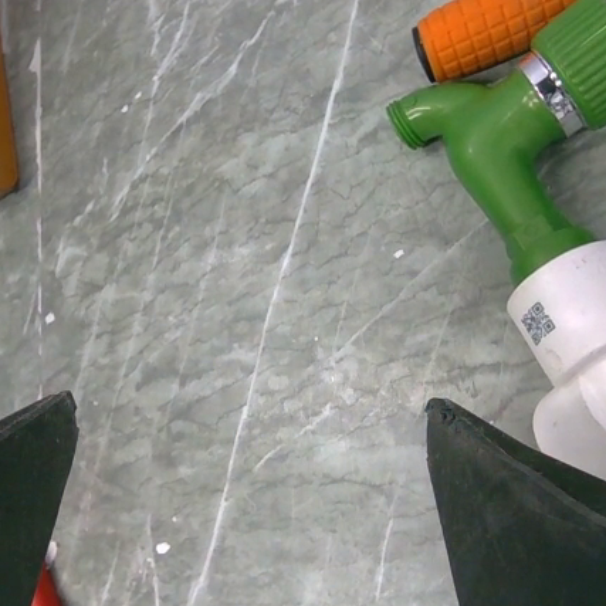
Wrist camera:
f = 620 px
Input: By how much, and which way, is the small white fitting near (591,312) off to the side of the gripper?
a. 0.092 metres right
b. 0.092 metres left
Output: a.
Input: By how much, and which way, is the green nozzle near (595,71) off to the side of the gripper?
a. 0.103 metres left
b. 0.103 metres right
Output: b.
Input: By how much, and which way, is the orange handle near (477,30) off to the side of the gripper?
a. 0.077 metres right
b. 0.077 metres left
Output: a.
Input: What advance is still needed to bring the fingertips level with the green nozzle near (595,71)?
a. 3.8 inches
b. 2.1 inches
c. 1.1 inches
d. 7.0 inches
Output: a.
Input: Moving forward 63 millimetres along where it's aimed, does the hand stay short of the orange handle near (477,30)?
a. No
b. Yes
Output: b.
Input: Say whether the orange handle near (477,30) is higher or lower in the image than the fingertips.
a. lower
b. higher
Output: b.
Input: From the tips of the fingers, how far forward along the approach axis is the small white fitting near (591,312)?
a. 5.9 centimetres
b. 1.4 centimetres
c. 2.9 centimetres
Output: c.
